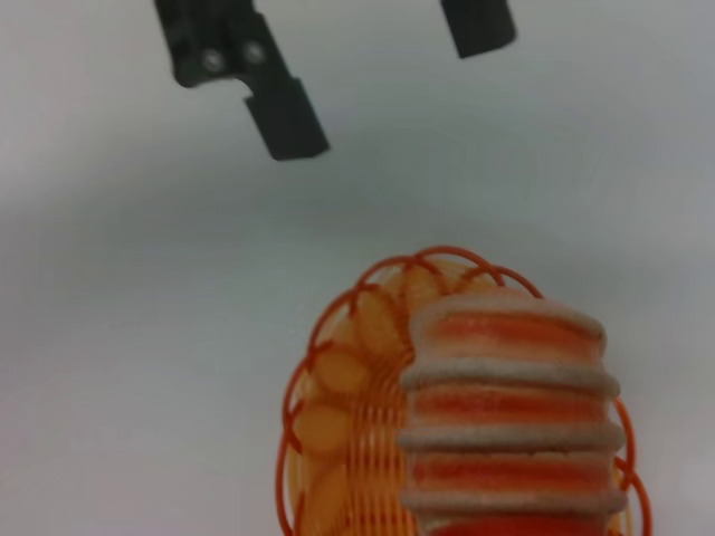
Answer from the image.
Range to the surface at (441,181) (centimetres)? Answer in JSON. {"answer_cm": 33}
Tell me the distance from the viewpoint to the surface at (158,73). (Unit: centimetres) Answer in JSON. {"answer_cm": 33}
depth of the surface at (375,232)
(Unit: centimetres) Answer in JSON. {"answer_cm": 32}
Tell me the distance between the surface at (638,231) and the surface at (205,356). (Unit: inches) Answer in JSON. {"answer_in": 8}
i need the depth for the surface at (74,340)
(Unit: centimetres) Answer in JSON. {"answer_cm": 29}
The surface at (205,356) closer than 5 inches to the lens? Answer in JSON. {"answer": false}
